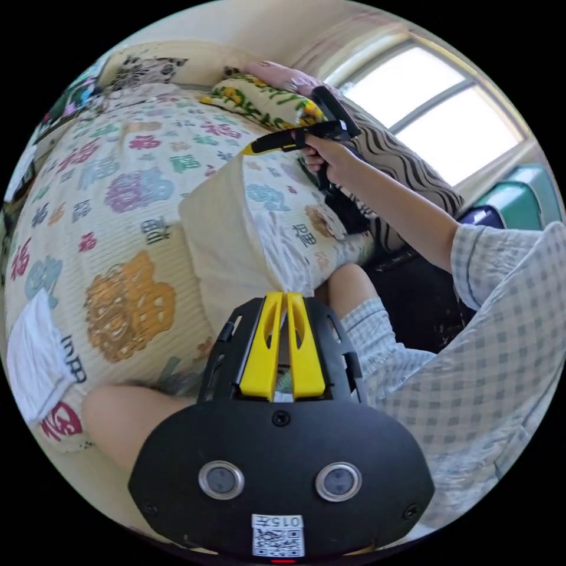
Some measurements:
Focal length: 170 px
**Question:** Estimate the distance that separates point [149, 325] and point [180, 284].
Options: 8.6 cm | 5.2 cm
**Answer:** 8.6 cm

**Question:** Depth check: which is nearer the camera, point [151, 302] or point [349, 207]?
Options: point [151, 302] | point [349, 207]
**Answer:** point [151, 302]

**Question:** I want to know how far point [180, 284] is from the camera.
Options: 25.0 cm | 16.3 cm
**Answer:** 25.0 cm

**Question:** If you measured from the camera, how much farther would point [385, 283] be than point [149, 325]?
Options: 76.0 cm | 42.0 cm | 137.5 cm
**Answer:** 42.0 cm

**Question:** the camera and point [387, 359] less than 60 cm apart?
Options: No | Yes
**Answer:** Yes

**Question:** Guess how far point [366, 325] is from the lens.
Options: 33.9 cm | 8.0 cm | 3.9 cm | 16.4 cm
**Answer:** 33.9 cm

